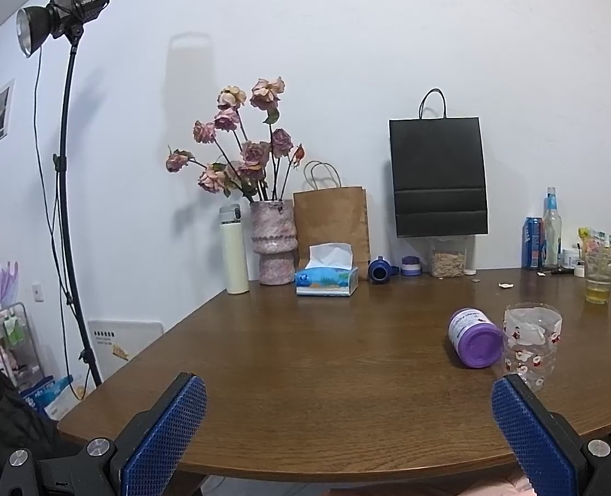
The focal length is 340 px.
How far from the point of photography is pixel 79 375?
1.30 metres

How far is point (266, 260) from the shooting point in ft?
3.16

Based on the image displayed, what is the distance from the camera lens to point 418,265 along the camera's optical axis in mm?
956

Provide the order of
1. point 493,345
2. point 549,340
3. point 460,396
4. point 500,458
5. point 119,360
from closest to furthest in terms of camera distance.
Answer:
point 500,458 → point 549,340 → point 460,396 → point 493,345 → point 119,360

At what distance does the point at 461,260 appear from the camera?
0.89 meters

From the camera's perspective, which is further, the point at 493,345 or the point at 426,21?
the point at 426,21

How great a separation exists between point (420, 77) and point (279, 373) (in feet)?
3.08

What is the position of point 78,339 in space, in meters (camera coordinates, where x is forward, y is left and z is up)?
(1.264, 1.069, -0.387)

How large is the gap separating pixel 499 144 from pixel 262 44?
837 millimetres

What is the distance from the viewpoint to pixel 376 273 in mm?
891

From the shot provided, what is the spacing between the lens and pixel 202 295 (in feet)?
3.71

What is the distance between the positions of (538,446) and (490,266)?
3.428 ft

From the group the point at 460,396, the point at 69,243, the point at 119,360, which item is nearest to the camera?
the point at 460,396

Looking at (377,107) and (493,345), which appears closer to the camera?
(493,345)

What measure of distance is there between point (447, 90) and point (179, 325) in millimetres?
990

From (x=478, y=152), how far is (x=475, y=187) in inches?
3.94

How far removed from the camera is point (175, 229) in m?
1.11

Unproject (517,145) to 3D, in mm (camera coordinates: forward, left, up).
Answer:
(894, -665, 348)

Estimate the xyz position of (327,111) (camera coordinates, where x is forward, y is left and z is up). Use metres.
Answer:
(0.981, -0.058, 0.423)

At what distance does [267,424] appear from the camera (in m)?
0.32

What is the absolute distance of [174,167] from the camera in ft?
2.96

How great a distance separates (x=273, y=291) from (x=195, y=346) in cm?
37.3
